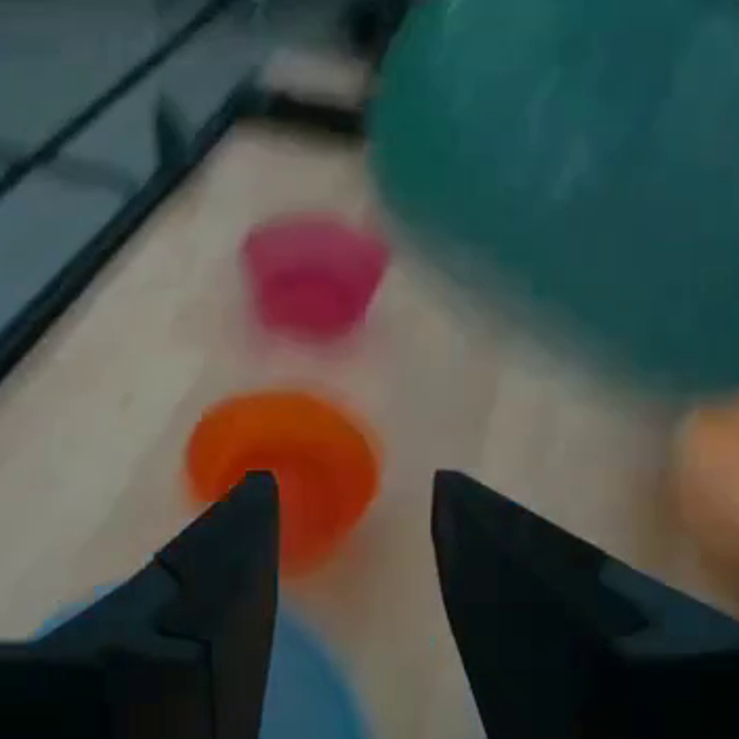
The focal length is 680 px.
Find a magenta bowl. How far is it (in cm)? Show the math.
Position in the image: (313, 271)
Edges: (243, 249), (368, 303)
Span in the image = sqrt((368 - 243)**2 + (303 - 249)**2) = 136 px
Physical span ~ 11.1 cm
Depth = focal length * physical span / span in the image = 680 * 11.1 / 136 = 55.5 cm
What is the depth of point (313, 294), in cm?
57.2
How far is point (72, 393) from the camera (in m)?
0.49
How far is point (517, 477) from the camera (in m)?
0.47
